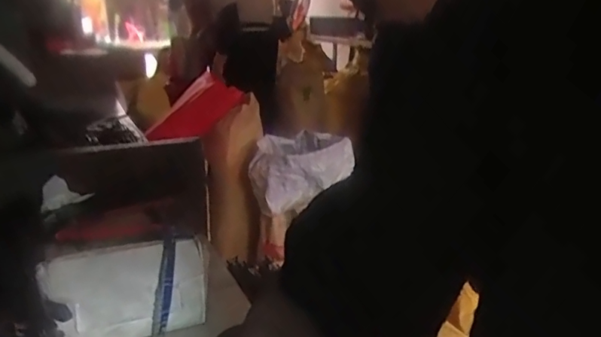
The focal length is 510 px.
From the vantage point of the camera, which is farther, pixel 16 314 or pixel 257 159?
pixel 257 159

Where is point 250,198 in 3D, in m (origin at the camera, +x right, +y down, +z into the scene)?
(-0.190, 0.116, 1.940)

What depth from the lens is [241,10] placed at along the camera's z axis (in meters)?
2.468

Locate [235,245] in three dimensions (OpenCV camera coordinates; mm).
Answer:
(-242, 287, 1905)

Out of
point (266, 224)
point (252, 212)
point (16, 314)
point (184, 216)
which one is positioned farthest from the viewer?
point (252, 212)

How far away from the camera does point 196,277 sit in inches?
16.74

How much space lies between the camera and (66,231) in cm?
45.2

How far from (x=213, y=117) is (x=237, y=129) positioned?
0.584ft

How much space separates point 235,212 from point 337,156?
0.466 metres

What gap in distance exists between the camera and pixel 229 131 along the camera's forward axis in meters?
1.630

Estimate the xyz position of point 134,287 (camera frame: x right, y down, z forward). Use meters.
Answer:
(-0.129, 0.093, 0.398)

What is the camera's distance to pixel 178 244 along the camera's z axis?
41.4 centimetres

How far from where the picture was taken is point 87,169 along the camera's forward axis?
49.3 centimetres

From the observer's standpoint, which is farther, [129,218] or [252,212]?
[252,212]

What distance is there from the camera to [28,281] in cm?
38.0

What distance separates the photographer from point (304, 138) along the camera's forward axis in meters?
1.814

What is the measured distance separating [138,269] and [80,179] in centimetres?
14.9

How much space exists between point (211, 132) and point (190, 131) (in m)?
0.088

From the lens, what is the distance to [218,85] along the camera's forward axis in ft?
5.109

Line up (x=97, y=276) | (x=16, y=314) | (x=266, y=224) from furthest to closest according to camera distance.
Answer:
(x=266, y=224) > (x=97, y=276) > (x=16, y=314)

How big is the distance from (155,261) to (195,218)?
0.179 m

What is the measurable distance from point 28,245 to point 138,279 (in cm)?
11.7

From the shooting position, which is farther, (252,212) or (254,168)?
(252,212)
